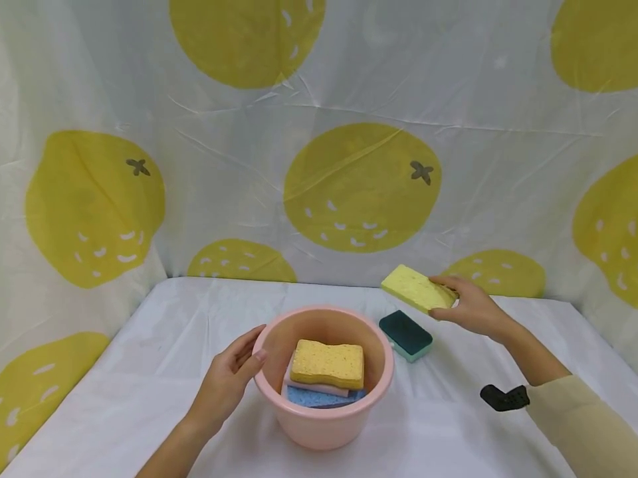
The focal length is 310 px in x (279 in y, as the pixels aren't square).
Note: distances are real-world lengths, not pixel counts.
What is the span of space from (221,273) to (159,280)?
150 millimetres

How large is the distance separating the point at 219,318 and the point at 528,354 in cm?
57.3

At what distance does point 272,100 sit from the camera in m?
0.572

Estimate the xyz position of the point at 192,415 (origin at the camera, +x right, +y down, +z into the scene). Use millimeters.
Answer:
(-156, 242, 382)

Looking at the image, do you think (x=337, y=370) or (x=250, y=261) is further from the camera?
(x=250, y=261)

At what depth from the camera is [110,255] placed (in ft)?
2.057

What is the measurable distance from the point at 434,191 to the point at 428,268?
21.2cm

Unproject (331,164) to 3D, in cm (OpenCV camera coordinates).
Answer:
(2.6, -16.5, 62.5)

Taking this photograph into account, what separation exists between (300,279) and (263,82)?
0.493m

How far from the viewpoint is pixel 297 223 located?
0.702m

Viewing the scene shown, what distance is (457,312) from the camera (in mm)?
487

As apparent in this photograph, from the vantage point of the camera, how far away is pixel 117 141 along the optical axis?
59.0 cm

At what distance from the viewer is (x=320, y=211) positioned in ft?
2.244

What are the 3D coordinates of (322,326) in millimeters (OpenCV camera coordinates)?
(5, 167, 532)

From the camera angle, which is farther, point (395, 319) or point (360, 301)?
point (360, 301)

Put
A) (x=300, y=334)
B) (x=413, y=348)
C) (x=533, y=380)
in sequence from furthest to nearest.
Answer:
(x=413, y=348) → (x=300, y=334) → (x=533, y=380)

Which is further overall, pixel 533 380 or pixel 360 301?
pixel 360 301

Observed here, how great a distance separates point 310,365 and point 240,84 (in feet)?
1.779

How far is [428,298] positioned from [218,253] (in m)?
0.496

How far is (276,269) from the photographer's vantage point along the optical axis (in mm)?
778

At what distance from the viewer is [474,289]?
0.499m

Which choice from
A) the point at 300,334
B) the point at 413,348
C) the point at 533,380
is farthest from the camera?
the point at 413,348

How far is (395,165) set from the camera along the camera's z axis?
62.5cm
